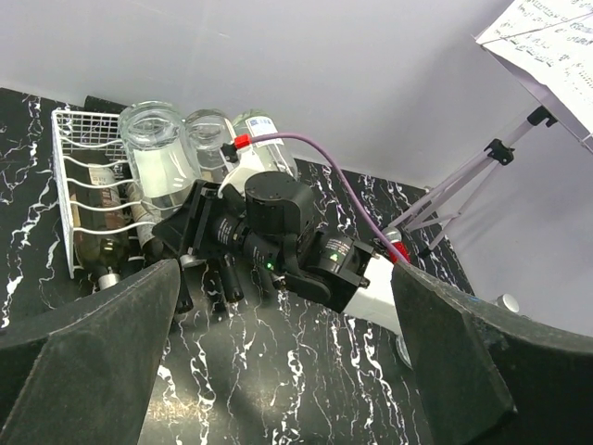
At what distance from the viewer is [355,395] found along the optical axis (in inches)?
25.06

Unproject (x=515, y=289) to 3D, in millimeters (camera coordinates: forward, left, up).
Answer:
(881, -554, -157)

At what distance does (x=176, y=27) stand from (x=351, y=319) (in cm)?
64.8

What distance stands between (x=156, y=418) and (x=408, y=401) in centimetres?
44.9

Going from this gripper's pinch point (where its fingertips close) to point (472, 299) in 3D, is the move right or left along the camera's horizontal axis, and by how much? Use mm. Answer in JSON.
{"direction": "right", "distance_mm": 53}

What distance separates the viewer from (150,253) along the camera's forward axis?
56.6cm

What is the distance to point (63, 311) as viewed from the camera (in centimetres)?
9.0

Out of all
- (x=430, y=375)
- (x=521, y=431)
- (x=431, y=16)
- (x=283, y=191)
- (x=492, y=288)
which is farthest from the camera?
(x=492, y=288)

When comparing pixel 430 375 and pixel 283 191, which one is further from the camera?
pixel 283 191

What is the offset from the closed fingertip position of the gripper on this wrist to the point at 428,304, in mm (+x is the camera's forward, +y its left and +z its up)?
(-37, -45, -6)

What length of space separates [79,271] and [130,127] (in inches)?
9.24

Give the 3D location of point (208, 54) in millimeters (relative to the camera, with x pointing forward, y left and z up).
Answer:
(710, 159, 337)

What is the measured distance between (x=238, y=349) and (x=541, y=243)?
2.415 feet

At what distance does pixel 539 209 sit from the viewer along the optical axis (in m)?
0.856

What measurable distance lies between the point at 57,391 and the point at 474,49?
37.70 inches

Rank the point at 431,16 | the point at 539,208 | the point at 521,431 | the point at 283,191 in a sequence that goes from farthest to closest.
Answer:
the point at 539,208 → the point at 431,16 → the point at 283,191 → the point at 521,431

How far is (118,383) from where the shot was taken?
0.096m

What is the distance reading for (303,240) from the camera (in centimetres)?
40.2

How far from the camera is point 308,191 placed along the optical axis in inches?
14.83

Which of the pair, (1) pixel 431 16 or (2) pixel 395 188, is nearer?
(1) pixel 431 16

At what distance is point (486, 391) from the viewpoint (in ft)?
0.262

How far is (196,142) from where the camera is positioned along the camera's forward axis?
626mm

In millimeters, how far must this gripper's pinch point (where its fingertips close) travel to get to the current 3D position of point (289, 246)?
238

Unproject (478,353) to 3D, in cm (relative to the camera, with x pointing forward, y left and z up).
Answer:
(8.4, -4.4, -3.0)

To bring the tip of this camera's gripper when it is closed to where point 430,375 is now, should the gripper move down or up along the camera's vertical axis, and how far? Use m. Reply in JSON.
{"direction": "down", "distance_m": 0.028}

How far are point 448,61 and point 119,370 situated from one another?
92.0 cm

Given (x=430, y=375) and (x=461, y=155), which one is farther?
(x=461, y=155)
